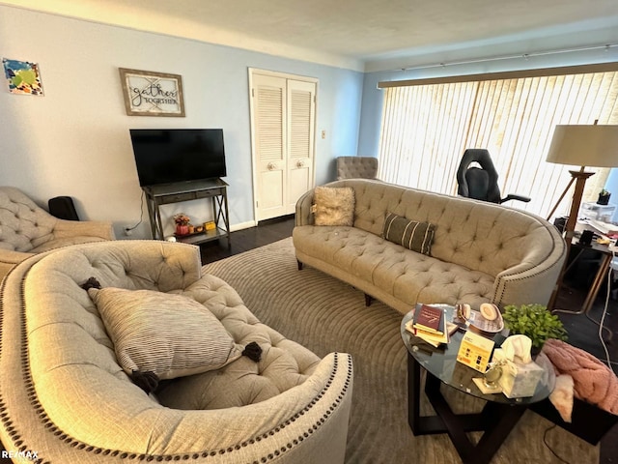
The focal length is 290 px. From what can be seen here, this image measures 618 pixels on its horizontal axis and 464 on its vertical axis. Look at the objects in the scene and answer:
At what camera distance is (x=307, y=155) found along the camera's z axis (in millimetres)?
4578

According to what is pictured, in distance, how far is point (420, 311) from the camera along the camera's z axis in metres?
1.49

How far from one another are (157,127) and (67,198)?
1090 mm

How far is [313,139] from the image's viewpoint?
454cm

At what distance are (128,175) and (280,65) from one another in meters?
2.30

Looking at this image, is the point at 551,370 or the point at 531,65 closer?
the point at 551,370

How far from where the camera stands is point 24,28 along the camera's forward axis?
2.30m

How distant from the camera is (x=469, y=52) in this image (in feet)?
12.1

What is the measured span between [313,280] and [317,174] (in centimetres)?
249

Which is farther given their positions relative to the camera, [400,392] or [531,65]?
[531,65]

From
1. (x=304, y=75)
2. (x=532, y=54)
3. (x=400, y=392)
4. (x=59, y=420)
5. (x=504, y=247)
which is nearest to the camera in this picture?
(x=59, y=420)

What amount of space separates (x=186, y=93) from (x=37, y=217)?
183 cm

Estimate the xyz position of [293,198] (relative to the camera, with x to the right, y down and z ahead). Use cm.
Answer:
(-25, -53, 464)

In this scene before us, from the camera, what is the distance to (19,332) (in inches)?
31.9

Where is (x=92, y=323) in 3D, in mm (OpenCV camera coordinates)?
(-733, 309, 991)

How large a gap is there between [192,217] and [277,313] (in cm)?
195

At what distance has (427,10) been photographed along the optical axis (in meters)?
2.45

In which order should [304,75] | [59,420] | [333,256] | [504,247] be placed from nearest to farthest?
[59,420]
[504,247]
[333,256]
[304,75]

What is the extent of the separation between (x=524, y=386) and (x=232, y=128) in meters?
3.59

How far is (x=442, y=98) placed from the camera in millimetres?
4070

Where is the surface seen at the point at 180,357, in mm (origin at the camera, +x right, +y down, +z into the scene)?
(-449, 436, 1021)

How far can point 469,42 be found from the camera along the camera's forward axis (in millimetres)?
3455
